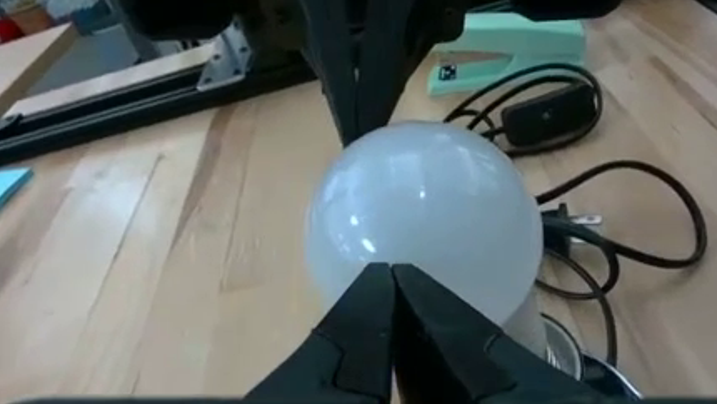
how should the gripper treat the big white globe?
gently, with light grip force

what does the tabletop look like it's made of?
light-coloured wood

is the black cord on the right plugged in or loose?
loose, lying on the table

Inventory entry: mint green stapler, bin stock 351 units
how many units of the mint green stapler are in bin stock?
The entry lists 351 units in bin stock.

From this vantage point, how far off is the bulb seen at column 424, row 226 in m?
0.113 m

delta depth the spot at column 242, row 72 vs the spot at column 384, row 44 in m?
0.367 m

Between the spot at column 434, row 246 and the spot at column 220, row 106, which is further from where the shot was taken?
the spot at column 220, row 106

